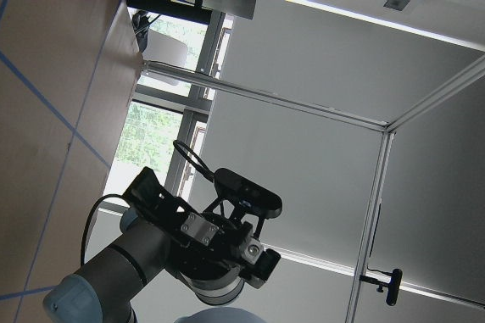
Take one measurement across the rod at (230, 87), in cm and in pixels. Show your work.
Actual size ≈ 89.0 cm
Opposite edges: (143, 65), (386, 126)
Size in the image = √((386 - 143)² + (126 - 65)²) = 251 px
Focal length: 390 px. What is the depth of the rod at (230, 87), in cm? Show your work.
Depth = focal length × actual size / size in the image = 390 × 89.0 / 251 = 138.3 cm
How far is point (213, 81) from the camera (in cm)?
138.4
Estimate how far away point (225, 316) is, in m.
0.19
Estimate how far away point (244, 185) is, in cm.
49.2
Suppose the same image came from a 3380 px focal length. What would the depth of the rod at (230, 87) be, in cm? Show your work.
Depth = focal length × actual size / size in the image = 3380 × 89.0 / 251 = 1198.5 cm
